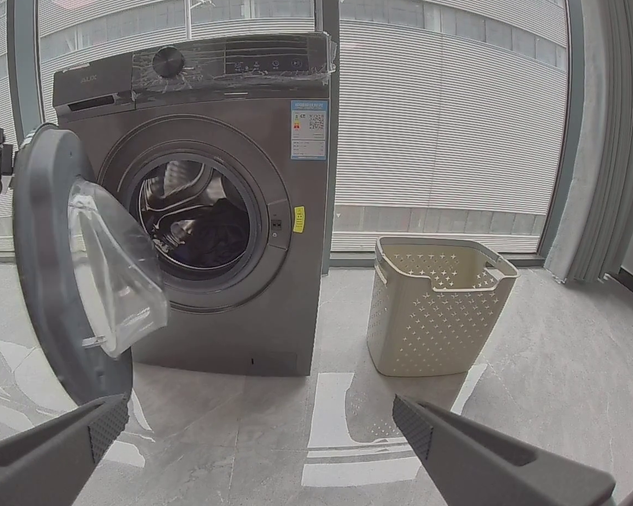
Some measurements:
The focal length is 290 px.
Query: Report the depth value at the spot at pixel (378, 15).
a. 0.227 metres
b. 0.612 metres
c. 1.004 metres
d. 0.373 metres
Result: c
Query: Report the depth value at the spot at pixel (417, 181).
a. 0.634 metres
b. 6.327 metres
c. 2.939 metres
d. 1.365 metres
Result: d
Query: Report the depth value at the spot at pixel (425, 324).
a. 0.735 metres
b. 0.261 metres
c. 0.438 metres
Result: a
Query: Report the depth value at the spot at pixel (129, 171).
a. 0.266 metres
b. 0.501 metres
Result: b
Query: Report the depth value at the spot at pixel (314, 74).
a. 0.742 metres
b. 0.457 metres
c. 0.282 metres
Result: b
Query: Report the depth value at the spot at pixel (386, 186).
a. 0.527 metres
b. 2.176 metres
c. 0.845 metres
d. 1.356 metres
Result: d
